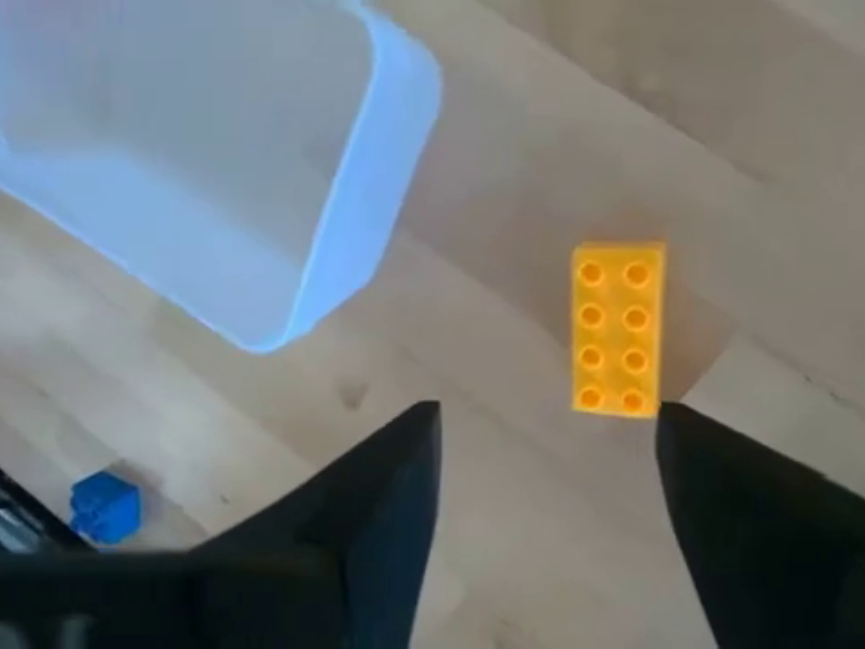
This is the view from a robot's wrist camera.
- Taking error as where the robot ended minus where it should be, in image x increasing rightward: if it should be at the yellow block at <617, 269> but ended at the blue block at <103, 496>, is the error negative or positive?
= negative
- If this photo were printed mirror-reversed across a two-page spread, which page would the blue block at <103, 496> be on, left or right?
= right
